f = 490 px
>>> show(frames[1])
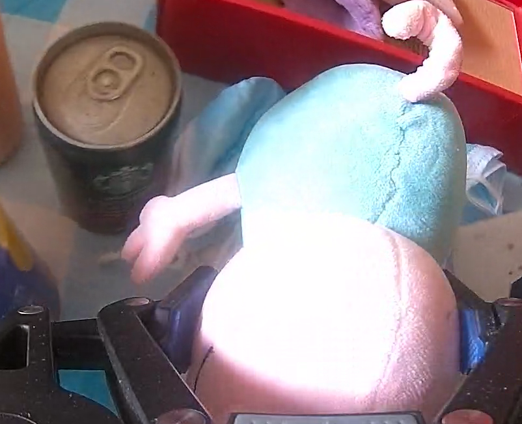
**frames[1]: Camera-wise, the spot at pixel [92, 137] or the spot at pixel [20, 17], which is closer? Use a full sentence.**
In the depth comparison of the spot at pixel [92, 137] and the spot at pixel [20, 17], the closer one is the spot at pixel [92, 137].

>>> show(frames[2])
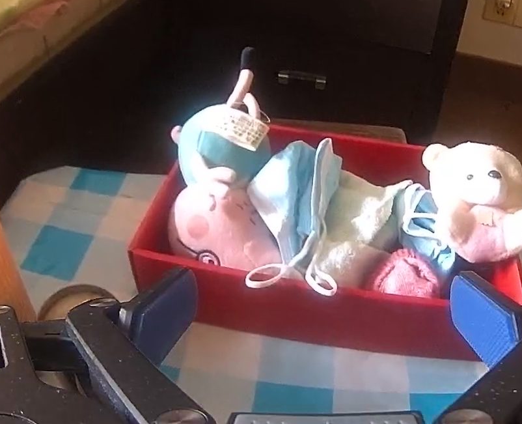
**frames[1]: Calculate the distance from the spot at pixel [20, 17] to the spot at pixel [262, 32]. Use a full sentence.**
As the crow flies, the spot at pixel [20, 17] to the spot at pixel [262, 32] is 15.8 cm.

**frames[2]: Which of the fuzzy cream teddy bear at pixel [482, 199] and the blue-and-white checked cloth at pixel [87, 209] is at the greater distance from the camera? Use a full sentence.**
Depth comparison of the fuzzy cream teddy bear at pixel [482, 199] and the blue-and-white checked cloth at pixel [87, 209]: the farther is the blue-and-white checked cloth.

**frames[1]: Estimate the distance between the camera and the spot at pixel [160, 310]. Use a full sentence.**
Measured from the camera, the spot at pixel [160, 310] is 10.3 cm away.

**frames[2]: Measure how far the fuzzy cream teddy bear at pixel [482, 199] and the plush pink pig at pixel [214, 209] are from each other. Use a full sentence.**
Measured in 3D, the distance from the fuzzy cream teddy bear at pixel [482, 199] to the plush pink pig at pixel [214, 209] is 19.7 cm.

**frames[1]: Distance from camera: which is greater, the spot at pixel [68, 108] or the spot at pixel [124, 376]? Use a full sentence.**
Of the pair the spot at pixel [68, 108] and the spot at pixel [124, 376], the one farther out is the spot at pixel [68, 108].

